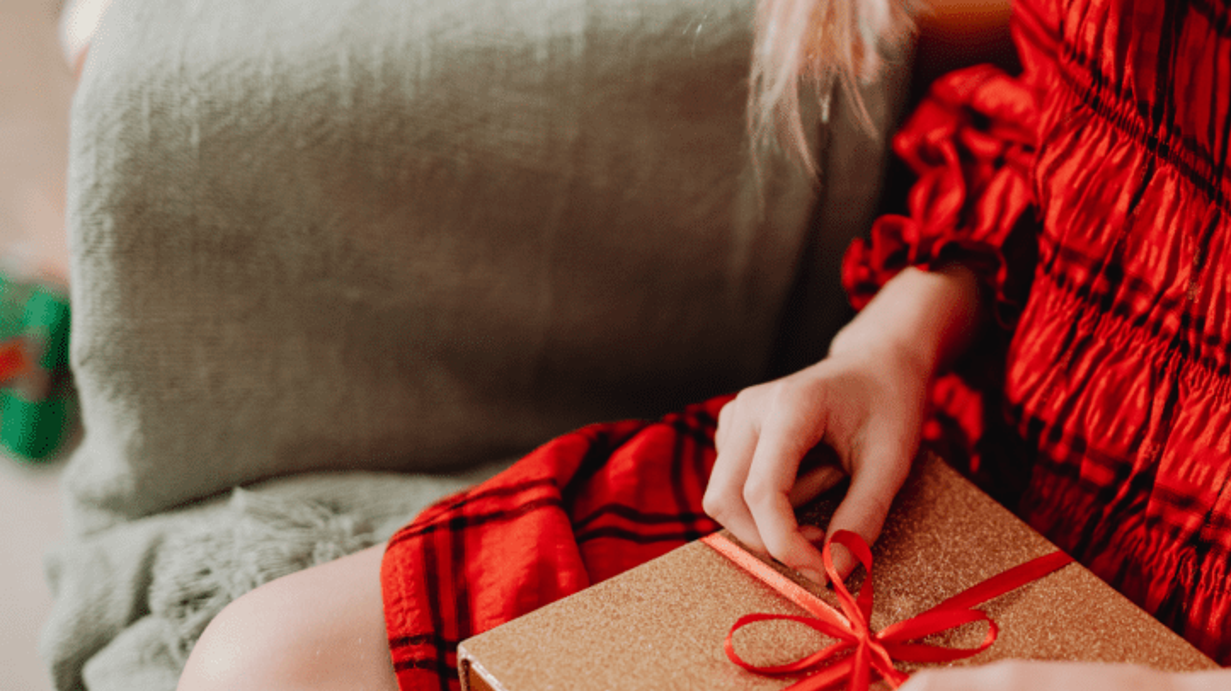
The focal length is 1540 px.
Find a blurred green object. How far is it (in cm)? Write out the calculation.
Location: (21, 366)
Edges: (21, 274), (22, 460)
Size in the image = sqrt((22 - 21)^2 + (460 - 274)^2) = 186 px
Actual size: about 12.4 cm
Distance = focal length * actual size / size in the image = 1540 * 12.4 / 186 = 102.7 cm
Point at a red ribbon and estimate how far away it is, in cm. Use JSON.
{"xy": [824, 662], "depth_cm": 48.6}
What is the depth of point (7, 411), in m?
1.032
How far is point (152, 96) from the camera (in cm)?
63.3
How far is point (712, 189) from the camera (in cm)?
69.7
